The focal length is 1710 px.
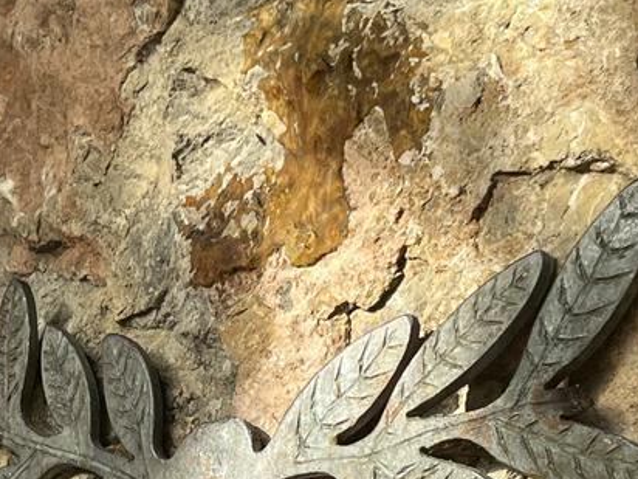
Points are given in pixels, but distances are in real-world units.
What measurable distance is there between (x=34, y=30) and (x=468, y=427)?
0.77 m

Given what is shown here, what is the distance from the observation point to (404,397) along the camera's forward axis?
1570 mm

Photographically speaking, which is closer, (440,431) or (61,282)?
(440,431)

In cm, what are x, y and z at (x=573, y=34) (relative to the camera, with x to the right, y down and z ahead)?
(23, -18, 161)

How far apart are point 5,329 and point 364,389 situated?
0.50 m

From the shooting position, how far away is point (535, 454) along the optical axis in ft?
4.83

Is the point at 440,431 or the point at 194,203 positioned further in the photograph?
the point at 194,203

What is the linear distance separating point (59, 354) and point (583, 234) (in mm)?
592

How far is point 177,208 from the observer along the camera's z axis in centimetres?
183

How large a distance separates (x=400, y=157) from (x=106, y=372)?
1.26 ft

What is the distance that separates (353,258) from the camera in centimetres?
170

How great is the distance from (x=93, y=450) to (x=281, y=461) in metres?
0.24

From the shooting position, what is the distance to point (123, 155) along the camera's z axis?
1881mm

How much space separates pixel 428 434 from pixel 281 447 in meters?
0.16

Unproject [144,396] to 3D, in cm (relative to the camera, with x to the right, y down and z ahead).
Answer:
(-18, 16, 174)

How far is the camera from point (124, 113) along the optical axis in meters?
1.89

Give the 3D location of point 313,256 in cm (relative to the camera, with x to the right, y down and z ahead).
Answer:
(-1, 2, 173)

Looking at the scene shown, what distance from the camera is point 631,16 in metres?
1.58

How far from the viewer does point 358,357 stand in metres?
1.59

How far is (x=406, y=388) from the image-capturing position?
1.57 meters
